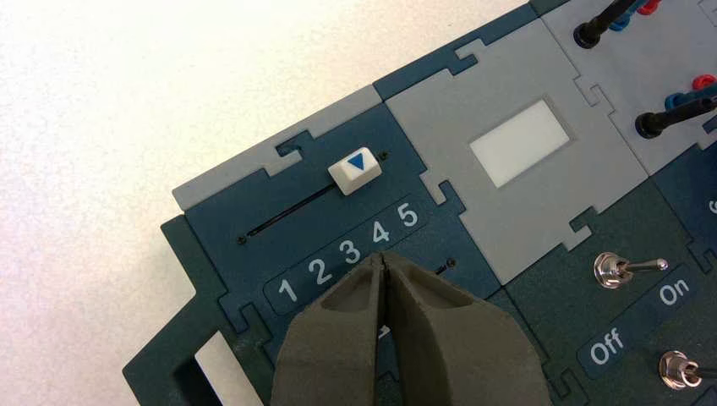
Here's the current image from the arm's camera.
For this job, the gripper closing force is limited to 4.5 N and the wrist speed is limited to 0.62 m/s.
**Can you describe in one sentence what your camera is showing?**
A gripper is above a panel of interlocking grey and dark blue-green pieces with a white slider knob, numbered markings, metal toggle switches and some cable plugs, all on a pale surface.

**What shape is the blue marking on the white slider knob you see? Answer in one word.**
Triangle

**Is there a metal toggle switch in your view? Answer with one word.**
Yes

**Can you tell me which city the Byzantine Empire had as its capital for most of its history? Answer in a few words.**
Constantinople

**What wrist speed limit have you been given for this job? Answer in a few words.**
0.62 m/s

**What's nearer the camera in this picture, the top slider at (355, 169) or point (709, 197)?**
The top slider at (355, 169) is nearer the lens.

